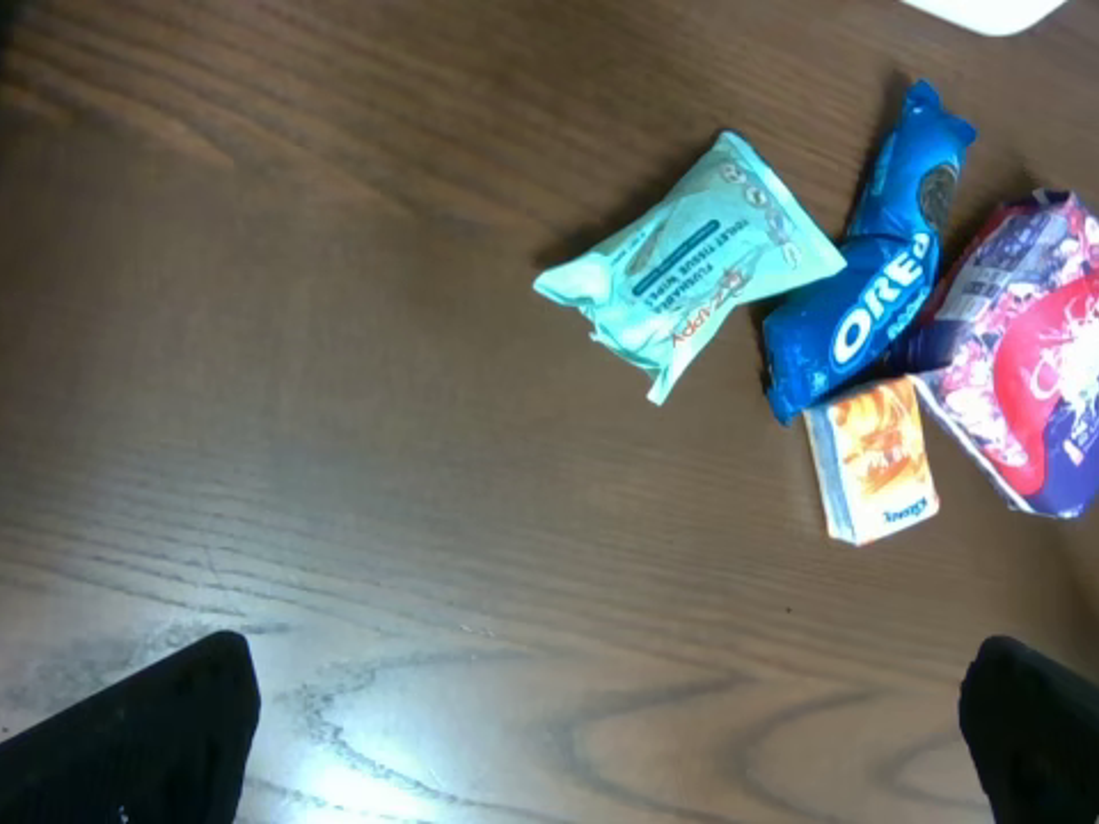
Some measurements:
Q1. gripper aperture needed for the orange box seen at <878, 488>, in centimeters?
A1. Approx. 5.4 centimeters.

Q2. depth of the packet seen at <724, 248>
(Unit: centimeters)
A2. Approx. 31.9 centimeters.

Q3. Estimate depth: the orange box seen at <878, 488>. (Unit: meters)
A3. Approx. 0.363 meters.

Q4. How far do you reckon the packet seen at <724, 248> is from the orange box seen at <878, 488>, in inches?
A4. Approx. 5.6 inches.

